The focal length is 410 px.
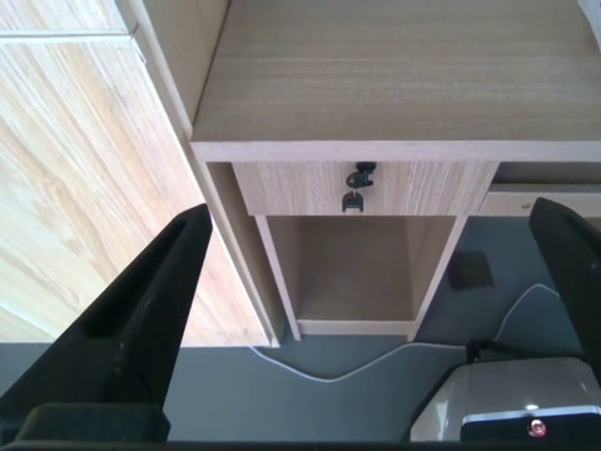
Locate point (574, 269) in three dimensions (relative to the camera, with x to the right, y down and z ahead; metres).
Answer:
(0.071, 0.012, 0.104)

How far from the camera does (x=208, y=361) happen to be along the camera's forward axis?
3.296 ft

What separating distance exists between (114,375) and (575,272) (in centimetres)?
11.0

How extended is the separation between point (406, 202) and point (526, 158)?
0.140 metres

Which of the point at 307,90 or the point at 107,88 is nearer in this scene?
the point at 107,88

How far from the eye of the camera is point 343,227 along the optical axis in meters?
1.044

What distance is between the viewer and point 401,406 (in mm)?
914

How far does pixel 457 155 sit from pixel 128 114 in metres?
0.311

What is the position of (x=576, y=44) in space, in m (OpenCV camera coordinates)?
(0.316, -0.208, 0.459)

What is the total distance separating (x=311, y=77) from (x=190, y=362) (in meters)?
0.793

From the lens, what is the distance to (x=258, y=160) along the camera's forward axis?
417mm

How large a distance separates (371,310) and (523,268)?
0.468 metres

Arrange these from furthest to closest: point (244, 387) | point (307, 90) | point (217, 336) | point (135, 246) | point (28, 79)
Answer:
point (244, 387) > point (217, 336) > point (135, 246) > point (307, 90) > point (28, 79)

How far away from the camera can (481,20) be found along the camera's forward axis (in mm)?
496

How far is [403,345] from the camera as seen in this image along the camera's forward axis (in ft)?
3.249

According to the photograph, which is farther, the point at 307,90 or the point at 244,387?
the point at 244,387

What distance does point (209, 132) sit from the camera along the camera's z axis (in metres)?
0.410

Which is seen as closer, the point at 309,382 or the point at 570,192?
the point at 570,192

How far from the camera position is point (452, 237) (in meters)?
0.588

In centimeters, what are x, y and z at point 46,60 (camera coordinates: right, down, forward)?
(-20.3, -13.1, 34.5)

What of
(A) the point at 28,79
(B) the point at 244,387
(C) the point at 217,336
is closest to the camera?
(A) the point at 28,79

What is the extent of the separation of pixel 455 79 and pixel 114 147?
1.172 ft

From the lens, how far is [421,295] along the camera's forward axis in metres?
0.804
